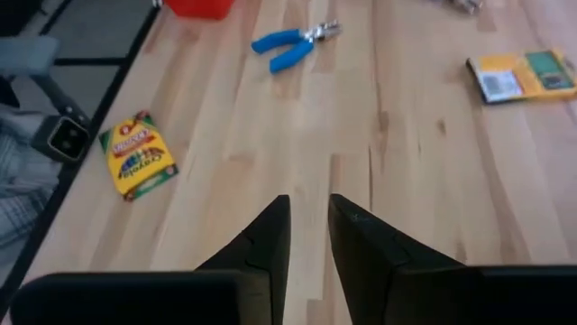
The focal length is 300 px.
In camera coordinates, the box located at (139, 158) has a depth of 14.3in.
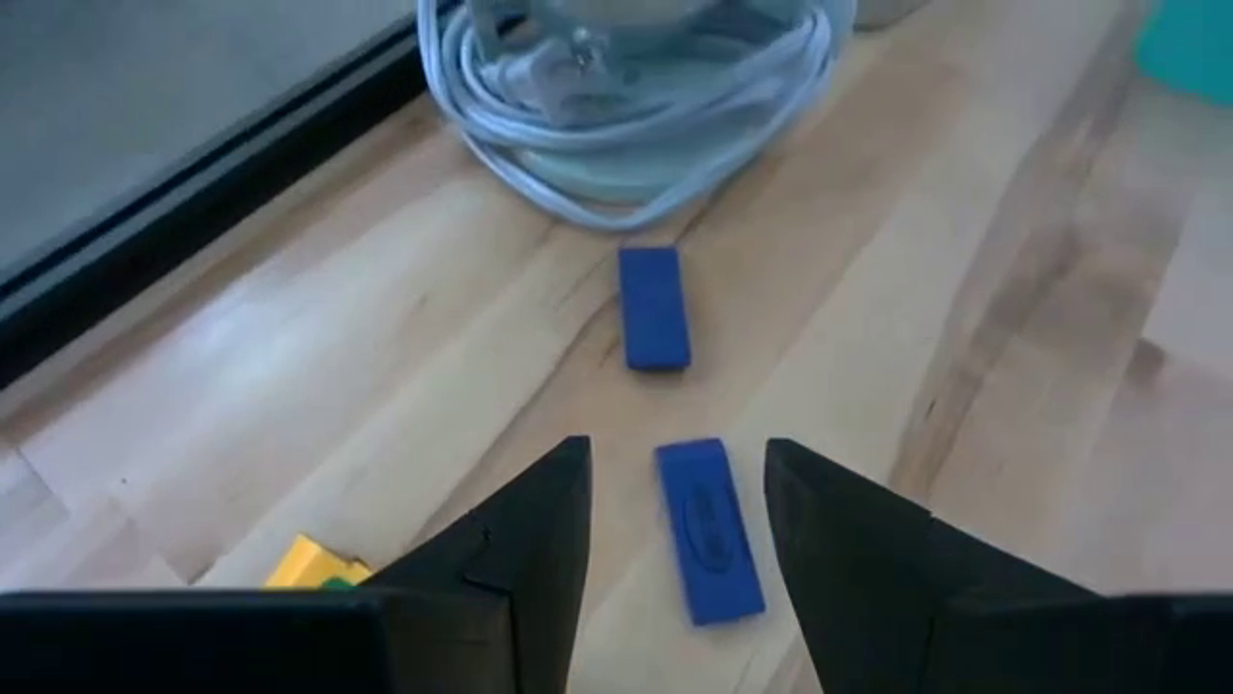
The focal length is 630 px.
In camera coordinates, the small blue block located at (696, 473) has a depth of 6.7in.
